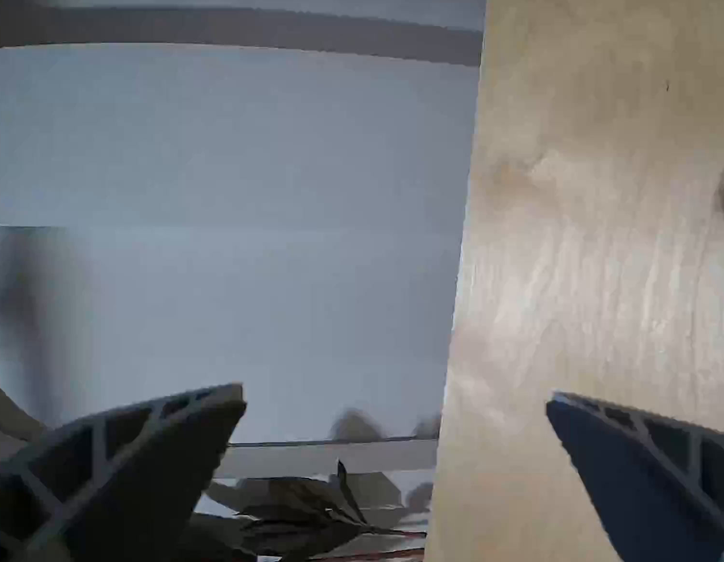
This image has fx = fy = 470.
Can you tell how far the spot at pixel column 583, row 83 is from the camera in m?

0.23 meters.

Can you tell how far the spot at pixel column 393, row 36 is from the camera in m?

1.43 meters.

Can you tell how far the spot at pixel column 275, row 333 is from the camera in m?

1.59 meters.

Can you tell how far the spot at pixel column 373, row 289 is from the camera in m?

1.58 meters.

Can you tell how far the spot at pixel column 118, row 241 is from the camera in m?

1.47 meters.

